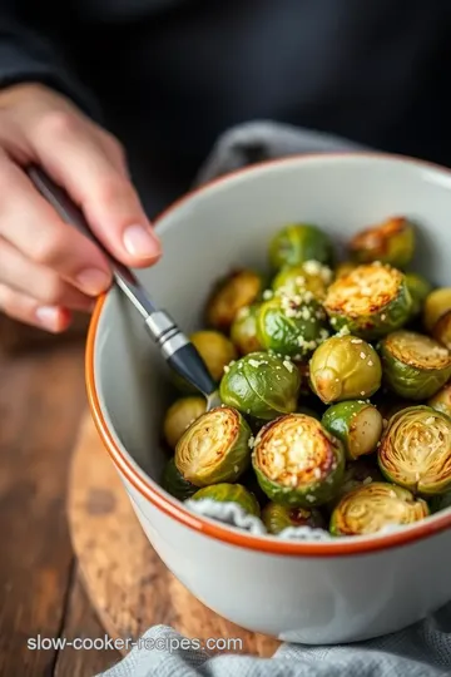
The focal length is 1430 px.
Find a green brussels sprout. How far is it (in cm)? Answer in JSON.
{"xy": [376, 509], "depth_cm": 54.5}
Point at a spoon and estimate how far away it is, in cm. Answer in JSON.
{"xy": [137, 297], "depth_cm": 61.4}
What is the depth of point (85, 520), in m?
0.654
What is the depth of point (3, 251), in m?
0.626
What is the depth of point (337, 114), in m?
0.831
